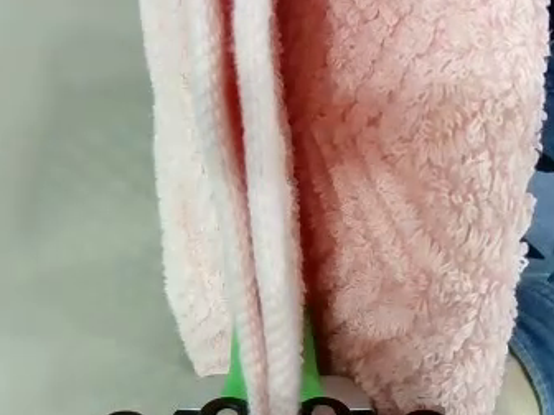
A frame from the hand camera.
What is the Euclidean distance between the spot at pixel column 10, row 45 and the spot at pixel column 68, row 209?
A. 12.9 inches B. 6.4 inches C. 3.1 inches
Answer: B
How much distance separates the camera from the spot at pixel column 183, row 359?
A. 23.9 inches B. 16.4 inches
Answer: A
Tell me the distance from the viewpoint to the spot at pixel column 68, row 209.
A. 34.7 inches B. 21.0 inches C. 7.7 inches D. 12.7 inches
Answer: B
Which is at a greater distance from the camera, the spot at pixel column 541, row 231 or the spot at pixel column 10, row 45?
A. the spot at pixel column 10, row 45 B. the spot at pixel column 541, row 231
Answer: B
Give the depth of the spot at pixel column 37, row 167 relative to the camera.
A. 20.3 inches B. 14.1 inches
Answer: A
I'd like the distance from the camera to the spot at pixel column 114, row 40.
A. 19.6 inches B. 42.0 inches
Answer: A
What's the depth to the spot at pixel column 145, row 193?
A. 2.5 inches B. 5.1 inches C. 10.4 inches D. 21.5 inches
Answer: D
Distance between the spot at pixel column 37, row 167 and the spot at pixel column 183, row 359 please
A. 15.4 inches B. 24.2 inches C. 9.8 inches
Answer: C
